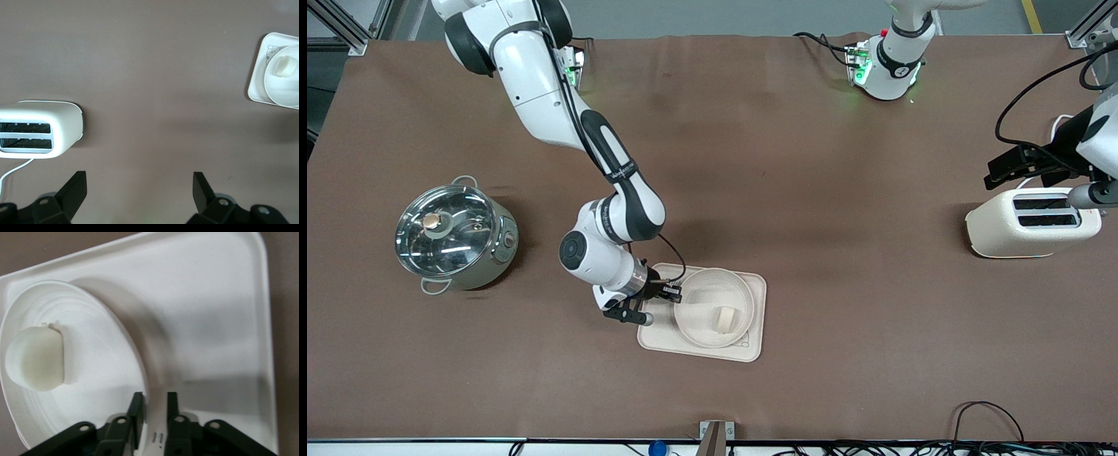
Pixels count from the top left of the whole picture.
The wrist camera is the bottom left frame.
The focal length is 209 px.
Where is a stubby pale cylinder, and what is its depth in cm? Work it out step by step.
Position in the image: (37, 358)
Opposite edges: (33, 326), (35, 390)
Apparent size = √((35 − 33)² + (390 − 326)²) = 64 px
True size ≈ 6.0 cm
Distance = focal length × true size / apparent size = 209 × 6.0 / 64 = 19.6 cm
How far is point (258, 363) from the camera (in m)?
0.139
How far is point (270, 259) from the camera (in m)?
0.131
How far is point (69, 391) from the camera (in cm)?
22.2
